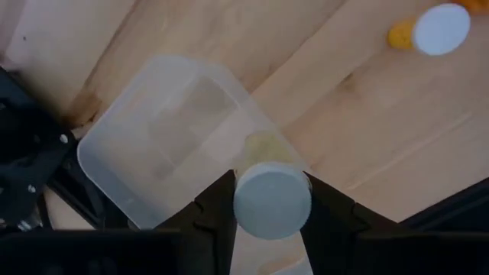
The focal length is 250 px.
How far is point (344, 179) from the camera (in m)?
0.246
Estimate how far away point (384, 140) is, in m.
0.225
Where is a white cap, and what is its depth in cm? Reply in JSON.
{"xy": [272, 194], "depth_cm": 7.8}
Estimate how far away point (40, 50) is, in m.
0.265
